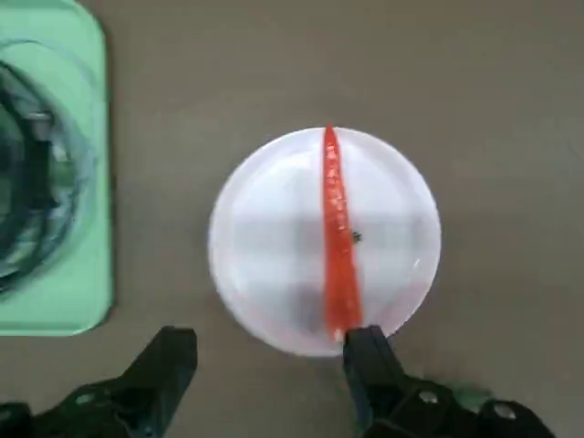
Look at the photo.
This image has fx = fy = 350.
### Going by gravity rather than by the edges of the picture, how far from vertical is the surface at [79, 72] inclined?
90 degrees

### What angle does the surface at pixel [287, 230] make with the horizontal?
3 degrees

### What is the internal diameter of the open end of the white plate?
17.2 cm

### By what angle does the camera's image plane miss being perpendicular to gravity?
5 degrees

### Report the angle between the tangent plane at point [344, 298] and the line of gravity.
78 degrees

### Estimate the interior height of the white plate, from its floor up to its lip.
1.3 cm

